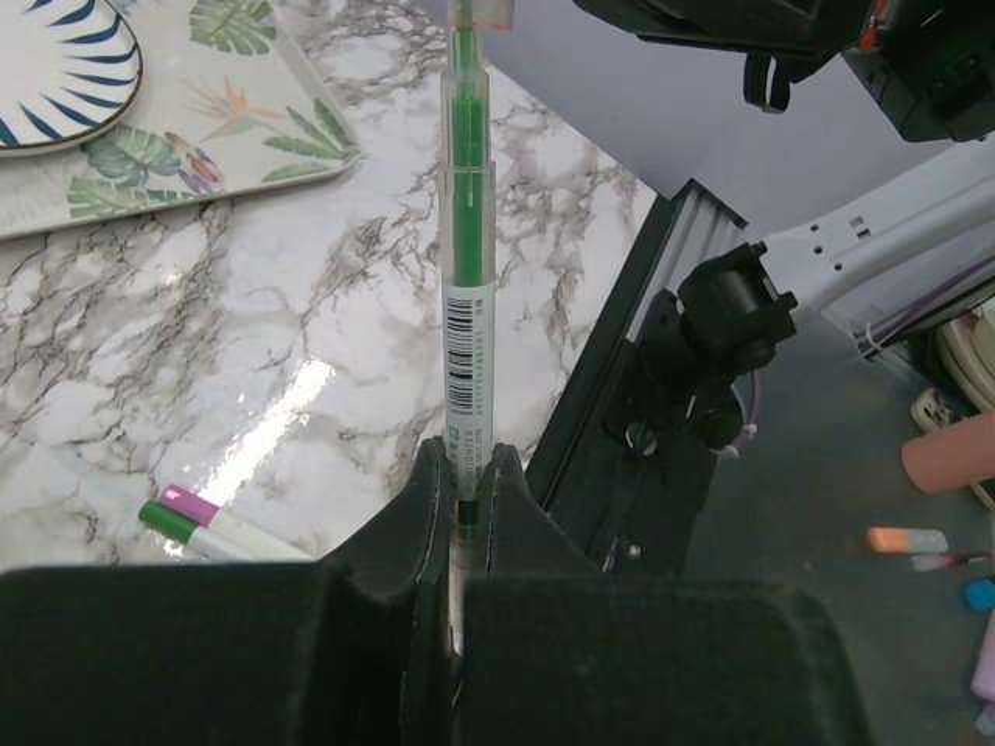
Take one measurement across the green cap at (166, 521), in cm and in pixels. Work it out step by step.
Physical size ≈ 3.0 cm
Edge pixels: (141, 508), (191, 534)
Size in pixels = √((191 − 141)² + (534 − 508)²) = 56 px
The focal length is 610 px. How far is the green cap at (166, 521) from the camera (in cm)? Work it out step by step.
Depth = focal length × physical size / size in pixels = 610 × 3.0 / 56 = 32.7 cm
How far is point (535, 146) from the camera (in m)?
0.654
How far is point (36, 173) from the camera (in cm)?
39.0
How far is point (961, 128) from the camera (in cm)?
22.6
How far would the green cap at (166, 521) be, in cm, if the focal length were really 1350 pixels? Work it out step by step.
Depth = focal length × physical size / size in pixels = 1350 × 3.0 / 56 = 72.3 cm
